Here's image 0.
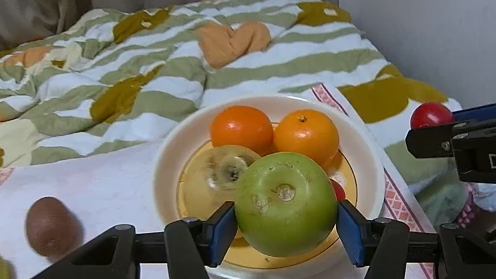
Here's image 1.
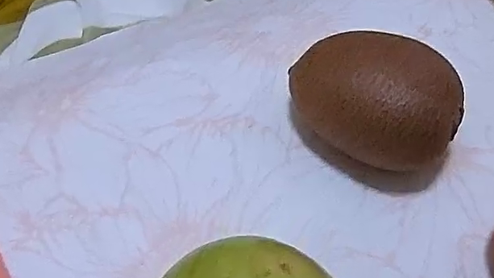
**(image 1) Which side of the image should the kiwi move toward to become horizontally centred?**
Left

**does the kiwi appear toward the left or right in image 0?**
Left

